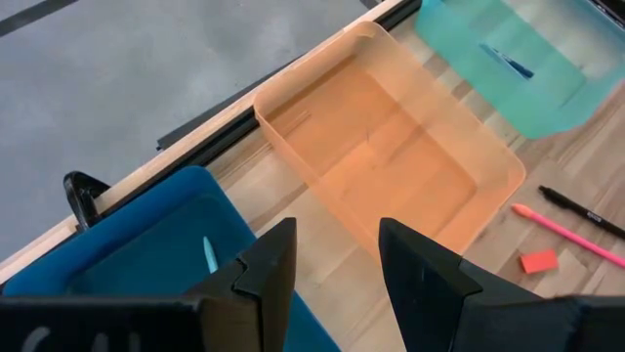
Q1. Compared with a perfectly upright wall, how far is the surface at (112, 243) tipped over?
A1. 6°

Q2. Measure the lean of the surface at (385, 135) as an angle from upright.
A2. 90°

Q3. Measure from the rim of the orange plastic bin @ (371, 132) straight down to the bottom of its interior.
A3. 6 cm

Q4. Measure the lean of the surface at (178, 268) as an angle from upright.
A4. 90°

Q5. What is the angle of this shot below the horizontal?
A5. 72°

